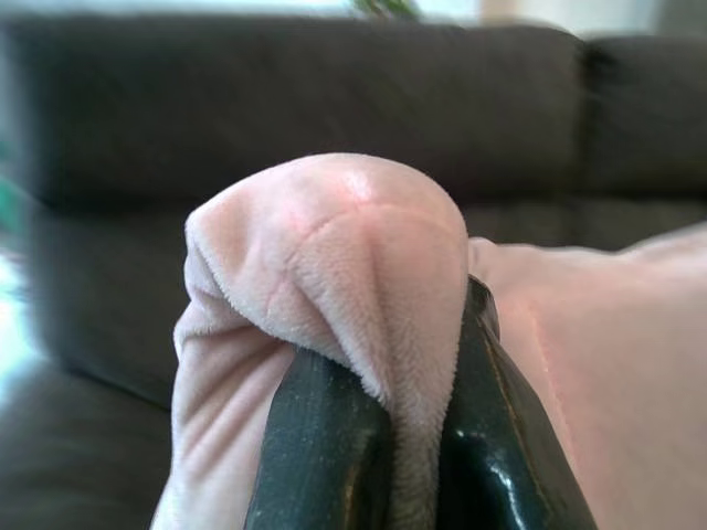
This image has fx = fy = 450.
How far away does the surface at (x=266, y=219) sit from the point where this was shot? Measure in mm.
70 millimetres
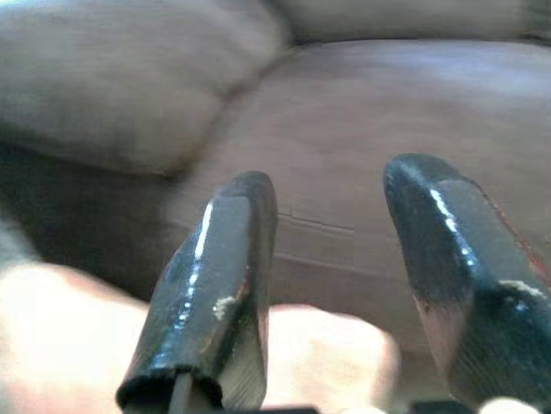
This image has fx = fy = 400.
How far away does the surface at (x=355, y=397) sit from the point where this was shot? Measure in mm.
350 millimetres
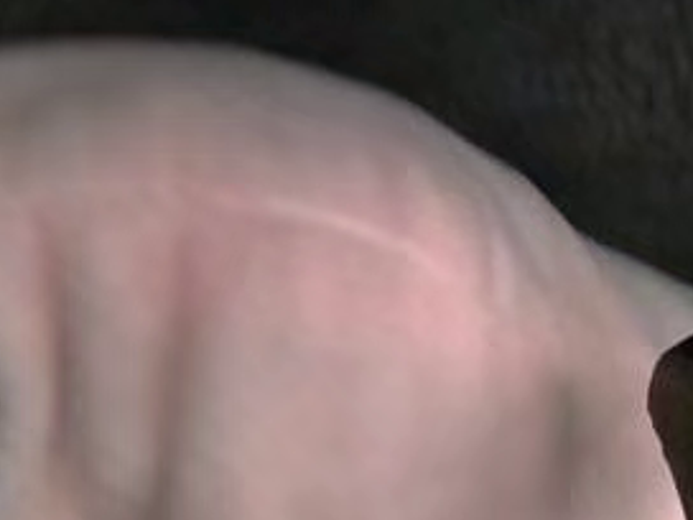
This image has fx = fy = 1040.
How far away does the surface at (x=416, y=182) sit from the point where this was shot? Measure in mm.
105 millimetres
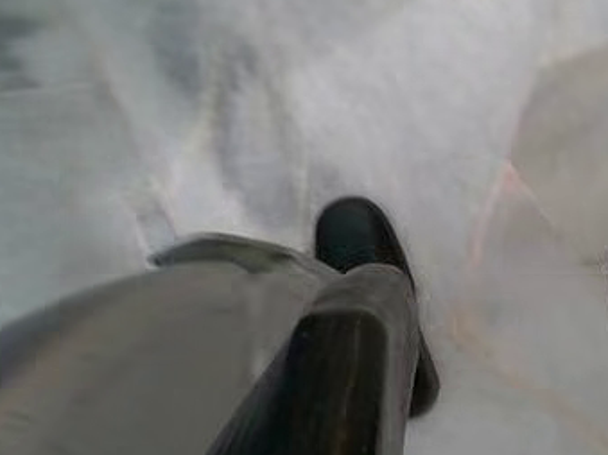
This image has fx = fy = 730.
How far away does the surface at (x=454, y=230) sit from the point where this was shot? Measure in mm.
629 millimetres
